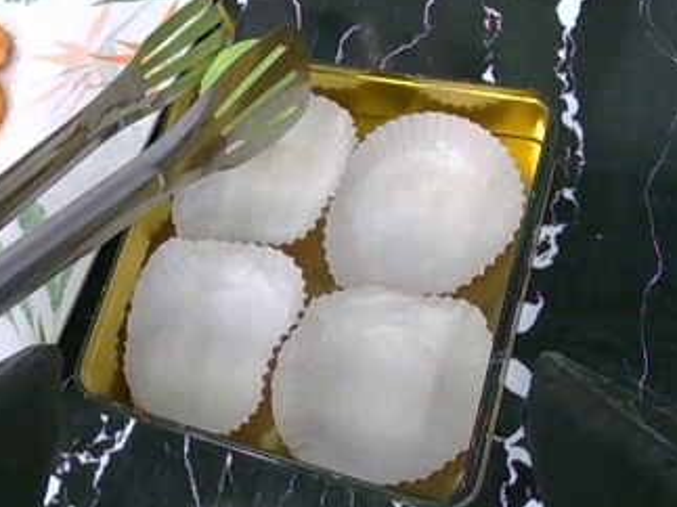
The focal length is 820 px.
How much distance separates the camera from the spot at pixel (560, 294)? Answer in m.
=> From the lens, the spot at pixel (560, 294) is about 0.362 m away.
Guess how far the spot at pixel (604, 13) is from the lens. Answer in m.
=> Measured from the camera, the spot at pixel (604, 13) is 0.398 m away.
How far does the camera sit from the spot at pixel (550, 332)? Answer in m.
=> In this image, the depth of the spot at pixel (550, 332) is roughly 0.358 m.
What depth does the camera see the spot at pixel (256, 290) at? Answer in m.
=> The depth of the spot at pixel (256, 290) is 0.364 m.
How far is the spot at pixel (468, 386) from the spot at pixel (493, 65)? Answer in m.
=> The actual distance between the spot at pixel (468, 386) and the spot at pixel (493, 65) is close to 0.160 m.
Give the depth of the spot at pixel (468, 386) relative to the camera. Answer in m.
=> The spot at pixel (468, 386) is at a depth of 0.340 m.
